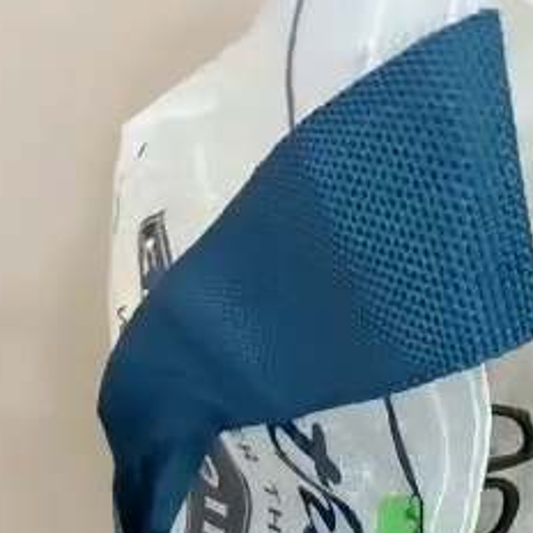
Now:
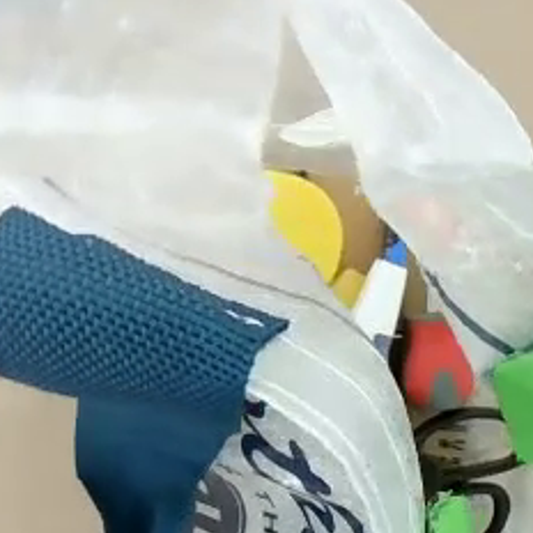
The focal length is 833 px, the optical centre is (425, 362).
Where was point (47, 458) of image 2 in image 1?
out of view
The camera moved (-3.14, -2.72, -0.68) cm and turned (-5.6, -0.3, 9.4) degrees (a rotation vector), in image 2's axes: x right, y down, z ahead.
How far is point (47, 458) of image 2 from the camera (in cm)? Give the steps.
Match in image 1: out of view, so can't triangulate
Depth ~ 35.3 cm
